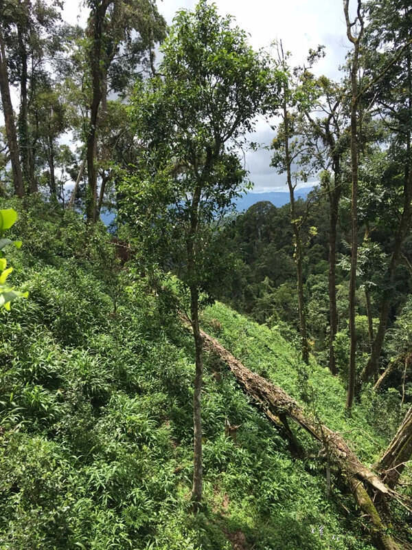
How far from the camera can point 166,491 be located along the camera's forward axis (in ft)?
14.4

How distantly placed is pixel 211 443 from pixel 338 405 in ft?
19.6

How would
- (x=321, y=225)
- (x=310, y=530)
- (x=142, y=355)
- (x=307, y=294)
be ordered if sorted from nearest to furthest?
(x=310, y=530) < (x=142, y=355) < (x=307, y=294) < (x=321, y=225)

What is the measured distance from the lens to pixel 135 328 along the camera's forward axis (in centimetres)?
754

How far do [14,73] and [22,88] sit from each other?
1.28m

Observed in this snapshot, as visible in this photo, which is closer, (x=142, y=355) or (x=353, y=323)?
(x=142, y=355)

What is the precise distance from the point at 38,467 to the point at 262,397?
4.80 metres

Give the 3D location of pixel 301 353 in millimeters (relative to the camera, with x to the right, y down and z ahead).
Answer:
(3771, 3068, 12734)

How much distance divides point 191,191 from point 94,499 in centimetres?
397

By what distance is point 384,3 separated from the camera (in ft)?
29.9

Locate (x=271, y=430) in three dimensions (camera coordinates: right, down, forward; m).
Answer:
(1.32, 3.13, 6.52)

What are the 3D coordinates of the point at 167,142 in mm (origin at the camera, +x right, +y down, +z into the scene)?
(-471, -1633, 3996)

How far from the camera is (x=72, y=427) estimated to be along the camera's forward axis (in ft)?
14.3

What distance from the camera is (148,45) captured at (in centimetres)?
1391

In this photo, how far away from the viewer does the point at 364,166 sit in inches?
441

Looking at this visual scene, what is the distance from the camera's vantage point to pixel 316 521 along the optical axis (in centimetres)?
488

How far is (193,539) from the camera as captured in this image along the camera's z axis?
3.88 metres

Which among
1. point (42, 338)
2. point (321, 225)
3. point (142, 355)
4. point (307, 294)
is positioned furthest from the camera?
point (321, 225)

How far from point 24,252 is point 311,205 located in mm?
9949

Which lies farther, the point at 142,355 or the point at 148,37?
the point at 148,37

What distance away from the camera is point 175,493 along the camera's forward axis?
445 centimetres

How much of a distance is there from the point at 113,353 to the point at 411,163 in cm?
1047

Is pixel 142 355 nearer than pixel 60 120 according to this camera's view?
Yes
